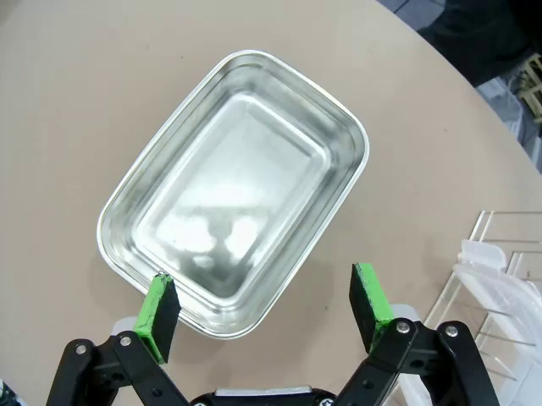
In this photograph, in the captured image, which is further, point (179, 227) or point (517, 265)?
point (517, 265)

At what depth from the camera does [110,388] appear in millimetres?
83

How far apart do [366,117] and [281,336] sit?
0.731 feet

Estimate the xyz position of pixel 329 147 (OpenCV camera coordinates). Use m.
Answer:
(0.050, -0.055, 0.274)

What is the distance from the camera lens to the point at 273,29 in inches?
11.07

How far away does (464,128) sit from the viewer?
1.034 ft

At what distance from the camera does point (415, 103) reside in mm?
303

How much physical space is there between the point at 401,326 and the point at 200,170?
20.6 cm

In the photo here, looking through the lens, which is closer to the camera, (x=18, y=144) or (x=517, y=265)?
(x=18, y=144)

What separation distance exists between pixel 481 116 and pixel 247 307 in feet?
1.195

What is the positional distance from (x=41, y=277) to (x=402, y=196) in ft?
1.155

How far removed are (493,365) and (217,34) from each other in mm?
520

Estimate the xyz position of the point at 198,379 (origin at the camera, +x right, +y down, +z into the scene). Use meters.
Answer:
(-0.066, 0.149, 0.233)

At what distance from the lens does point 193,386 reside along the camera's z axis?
231 millimetres

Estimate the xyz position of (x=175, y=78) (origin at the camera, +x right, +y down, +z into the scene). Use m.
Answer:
(-0.092, -0.121, 0.259)

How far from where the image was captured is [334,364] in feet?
0.844

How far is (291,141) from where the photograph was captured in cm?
27.2

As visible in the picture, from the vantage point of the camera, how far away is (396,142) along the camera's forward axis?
293 mm

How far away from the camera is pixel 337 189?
0.832 ft

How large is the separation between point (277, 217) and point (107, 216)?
0.137 meters
